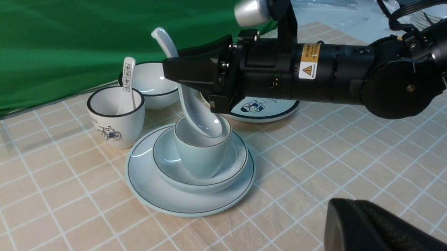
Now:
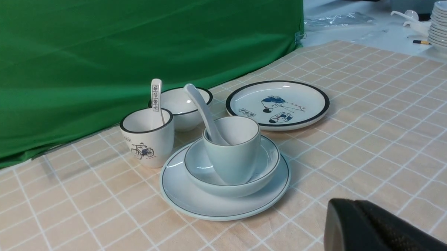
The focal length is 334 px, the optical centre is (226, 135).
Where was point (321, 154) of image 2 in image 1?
[286, 152]
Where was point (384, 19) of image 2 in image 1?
[366, 4]
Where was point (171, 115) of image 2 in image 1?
[143, 98]
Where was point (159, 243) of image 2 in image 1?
[120, 233]
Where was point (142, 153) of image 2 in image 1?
[108, 136]
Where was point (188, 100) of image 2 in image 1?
[162, 77]
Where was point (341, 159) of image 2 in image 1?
[304, 159]
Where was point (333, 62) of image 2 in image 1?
hidden
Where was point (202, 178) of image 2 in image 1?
[169, 170]
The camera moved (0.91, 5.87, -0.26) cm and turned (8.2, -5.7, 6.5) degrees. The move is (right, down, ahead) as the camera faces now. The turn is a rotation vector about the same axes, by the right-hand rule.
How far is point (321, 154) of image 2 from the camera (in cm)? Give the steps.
Match in image 1: (286, 152)
Lens distortion: small
With the camera's turn undone = (286, 152) rotated by (-8.2, 5.7, -6.5) degrees = (327, 192)
Disparity in y = 192 − 154 = 38 px
Pixels from centre = 192 − 135 = 57 px
Depth = (focal length × move down − pixels from centre × move ahead) ÷ disparity = (334 × 5.87 − 57 × (-0.26)) ÷ 38 = (1960.58 − (-14.82)) ÷ 38 = 1975.4 ÷ 38 = 52.0 cm
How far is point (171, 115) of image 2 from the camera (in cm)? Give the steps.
Match in image 1: (143, 98)
Lens distortion: small
With the camera's turn undone = (143, 98) rotated by (-8.2, 5.7, -6.5) degrees = (177, 154)
Disparity in y = 154 − 115 = 39 px
Pixels from centre = 154 − 135 = 19 px
Depth = (focal length × move down − pixels from centre × move ahead) ÷ disparity = (334 × 5.87 − 19 × (-0.26)) ÷ 39 = (1960.58 − (-4.94)) ÷ 39 = 1965.52 ÷ 39 = 50.4 cm
